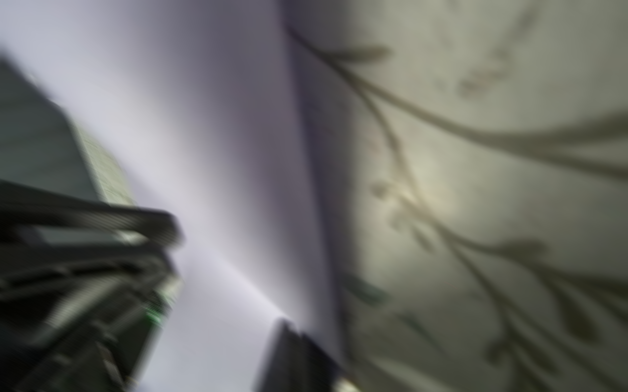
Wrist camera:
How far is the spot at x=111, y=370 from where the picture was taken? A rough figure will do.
36 centimetres
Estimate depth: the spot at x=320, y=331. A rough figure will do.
8 centimetres
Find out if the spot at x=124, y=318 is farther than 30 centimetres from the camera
nope
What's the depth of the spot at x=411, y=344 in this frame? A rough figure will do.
6 centimetres
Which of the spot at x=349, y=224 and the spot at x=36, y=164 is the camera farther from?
the spot at x=36, y=164
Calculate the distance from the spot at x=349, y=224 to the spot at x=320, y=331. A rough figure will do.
4 centimetres
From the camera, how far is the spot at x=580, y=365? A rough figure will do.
4 centimetres
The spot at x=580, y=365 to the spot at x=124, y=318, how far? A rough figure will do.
15 centimetres
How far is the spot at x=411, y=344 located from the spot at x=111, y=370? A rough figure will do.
44 centimetres
